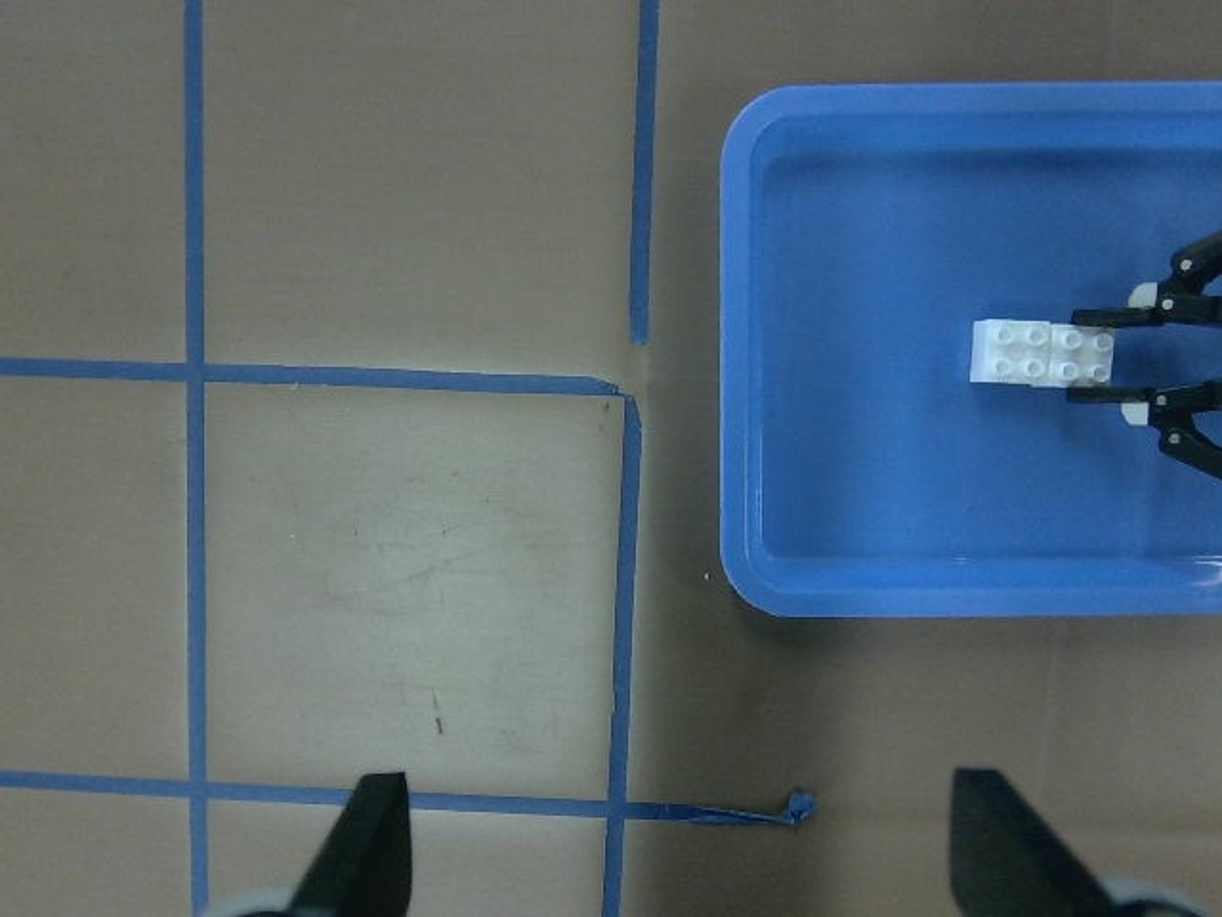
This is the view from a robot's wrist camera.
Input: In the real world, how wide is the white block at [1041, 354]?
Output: 0.033 metres.
